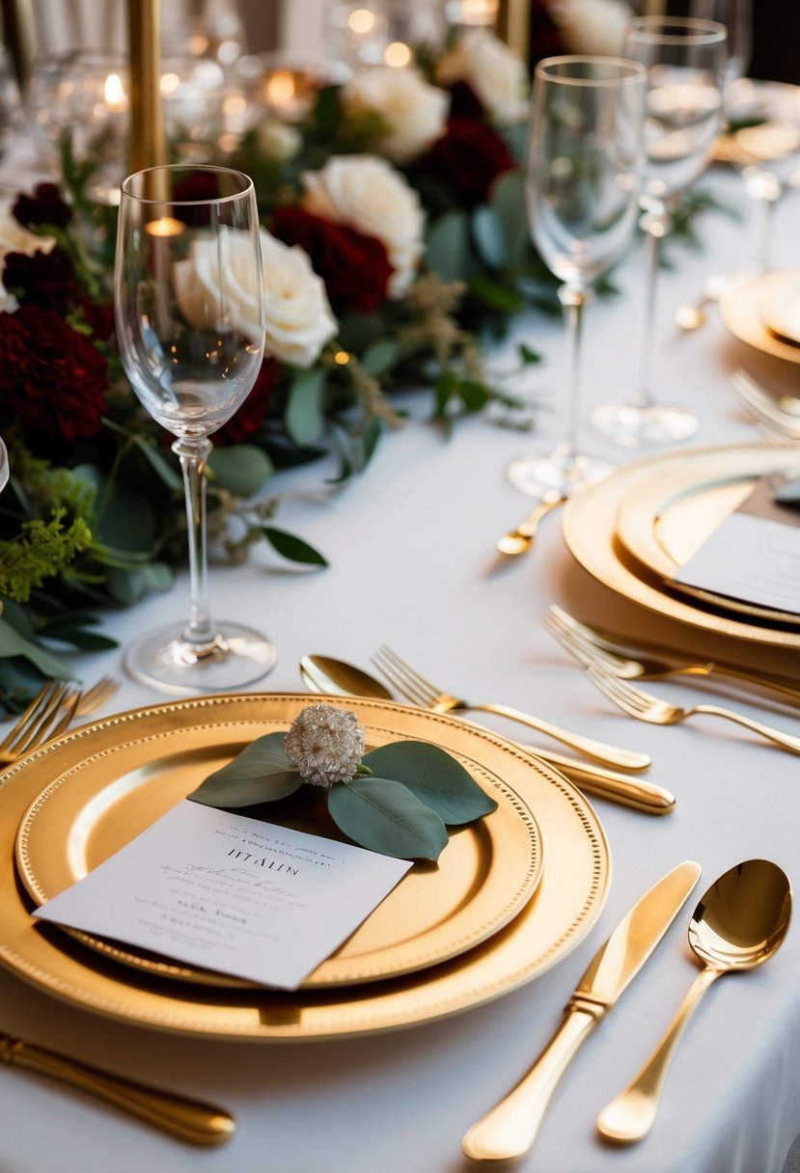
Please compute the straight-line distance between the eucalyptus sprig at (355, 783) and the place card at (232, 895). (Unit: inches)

3.4 inches

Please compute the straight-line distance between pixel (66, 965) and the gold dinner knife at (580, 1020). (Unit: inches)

8.7 inches

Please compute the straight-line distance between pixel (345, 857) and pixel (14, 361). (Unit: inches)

15.8 inches

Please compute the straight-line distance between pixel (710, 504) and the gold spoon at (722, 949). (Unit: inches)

17.9 inches

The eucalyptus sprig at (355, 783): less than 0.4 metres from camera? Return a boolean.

false

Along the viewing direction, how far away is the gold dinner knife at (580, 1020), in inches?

34.1 inches

